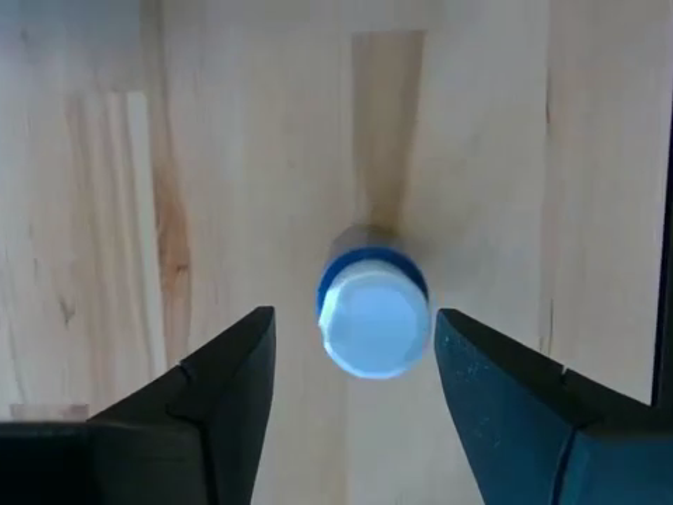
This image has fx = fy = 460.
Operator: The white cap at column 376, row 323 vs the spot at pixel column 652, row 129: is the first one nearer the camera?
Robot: Yes
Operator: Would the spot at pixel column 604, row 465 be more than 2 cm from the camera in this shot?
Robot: Yes
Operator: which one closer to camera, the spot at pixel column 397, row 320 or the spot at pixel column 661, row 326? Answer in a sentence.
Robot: Of the spot at pixel column 397, row 320 and the spot at pixel column 661, row 326, the one in front from the camera's view is the spot at pixel column 397, row 320.
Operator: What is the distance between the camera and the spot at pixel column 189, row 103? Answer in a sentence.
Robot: The spot at pixel column 189, row 103 is at a depth of 20.4 cm.
